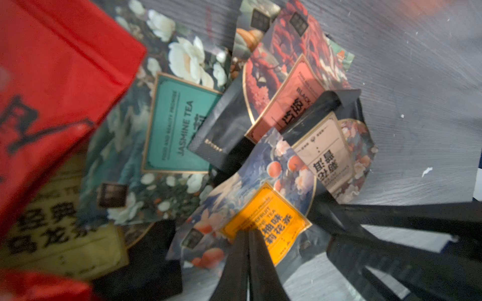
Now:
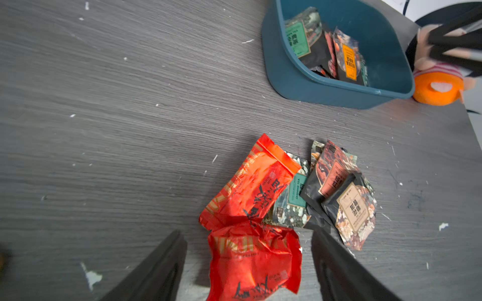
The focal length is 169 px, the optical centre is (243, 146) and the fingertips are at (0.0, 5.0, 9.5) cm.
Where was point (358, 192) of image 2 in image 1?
[340, 134]
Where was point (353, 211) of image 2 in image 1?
[319, 174]
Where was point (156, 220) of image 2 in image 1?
out of view
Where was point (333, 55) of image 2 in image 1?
out of view
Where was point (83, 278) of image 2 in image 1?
out of view
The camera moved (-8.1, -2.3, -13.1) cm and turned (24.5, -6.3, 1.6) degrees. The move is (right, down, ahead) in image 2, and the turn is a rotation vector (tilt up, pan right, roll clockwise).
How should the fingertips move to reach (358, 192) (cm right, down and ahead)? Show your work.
Match in image 1: (340, 134)
Lens distortion: small, but non-square pixels can throw off triangulation
Estimated depth ≈ 21.5 cm
Right of the camera ≈ 14.5 cm
Down from the camera ≈ 5.5 cm
From the fingertips = (right, down, depth) - fingertips = (14.5, 5.5, 21.5) - (0.0, 5.0, 9.5) = (14.5, 0.5, 12.0) cm
Is that point where the fingertips would close? no
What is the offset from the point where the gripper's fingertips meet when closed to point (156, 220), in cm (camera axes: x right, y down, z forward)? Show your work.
Match in image 1: out of view, so can't triangulate
Estimated depth ≈ 15.0 cm
Right of the camera ≈ -7.8 cm
Down from the camera ≈ 6.2 cm
From the fingertips = (right, down, depth) - fingertips = (-7.8, 6.2, 15.0) - (0.0, 5.0, 9.5) = (-7.8, 1.2, 5.5) cm
Is that point where the fingertips would close? no
